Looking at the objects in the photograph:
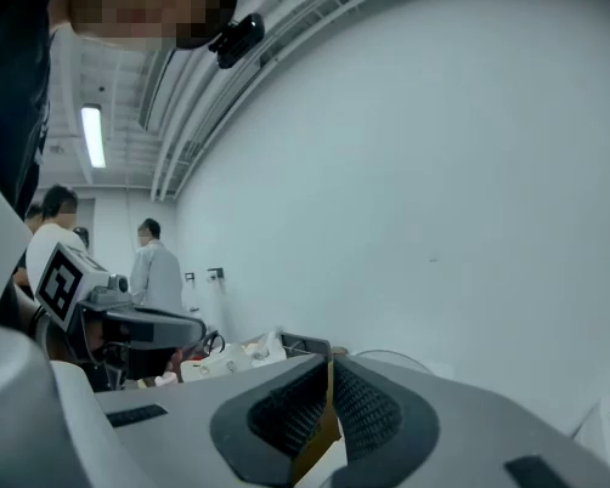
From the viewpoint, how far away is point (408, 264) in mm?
594

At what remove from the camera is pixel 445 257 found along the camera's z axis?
0.505m

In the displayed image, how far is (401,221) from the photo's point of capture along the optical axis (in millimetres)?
619

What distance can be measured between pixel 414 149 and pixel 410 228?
0.998 ft

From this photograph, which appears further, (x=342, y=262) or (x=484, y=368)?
(x=342, y=262)

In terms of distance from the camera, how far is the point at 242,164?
1482 millimetres

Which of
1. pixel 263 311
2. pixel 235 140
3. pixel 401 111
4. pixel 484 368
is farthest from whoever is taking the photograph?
pixel 235 140

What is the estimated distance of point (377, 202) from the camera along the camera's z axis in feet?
2.264

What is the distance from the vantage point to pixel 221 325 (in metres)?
1.826

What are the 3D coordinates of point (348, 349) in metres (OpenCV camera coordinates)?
(0.195, 0.492, 0.761)

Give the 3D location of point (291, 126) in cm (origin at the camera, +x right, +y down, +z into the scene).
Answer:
(-10.1, -73.6, 107.7)

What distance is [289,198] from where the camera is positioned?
1.058m

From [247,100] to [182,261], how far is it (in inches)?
105.62

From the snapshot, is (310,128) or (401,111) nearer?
(401,111)

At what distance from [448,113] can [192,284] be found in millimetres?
3240

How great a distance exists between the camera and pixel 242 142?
151.6 centimetres

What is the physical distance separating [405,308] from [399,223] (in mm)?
321

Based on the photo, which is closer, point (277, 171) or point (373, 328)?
point (373, 328)

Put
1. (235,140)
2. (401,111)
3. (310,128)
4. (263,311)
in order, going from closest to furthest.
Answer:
(401,111) < (310,128) < (263,311) < (235,140)

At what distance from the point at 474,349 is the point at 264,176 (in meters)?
1.447

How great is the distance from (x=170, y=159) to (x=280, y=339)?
9.333ft

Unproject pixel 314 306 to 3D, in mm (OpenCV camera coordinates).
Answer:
(44, 323, 914)

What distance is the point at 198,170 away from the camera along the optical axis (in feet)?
7.811
